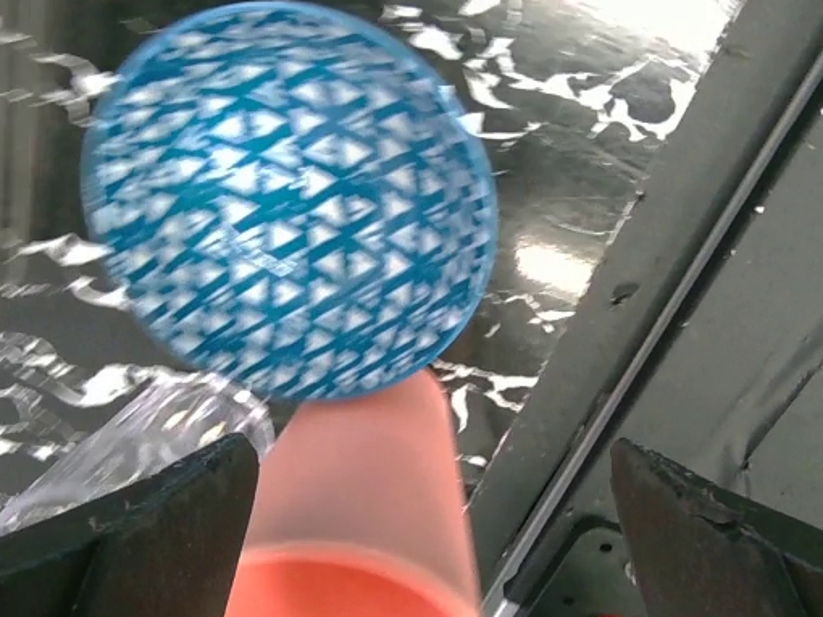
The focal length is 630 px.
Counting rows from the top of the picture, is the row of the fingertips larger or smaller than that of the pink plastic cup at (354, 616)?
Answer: The row number is smaller for the fingertips.
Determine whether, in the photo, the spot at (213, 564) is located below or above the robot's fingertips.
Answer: In the photo, the spot at (213, 564) is below the robot's fingertips.
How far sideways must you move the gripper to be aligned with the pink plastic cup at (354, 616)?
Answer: Looks like 1.1in to the left.
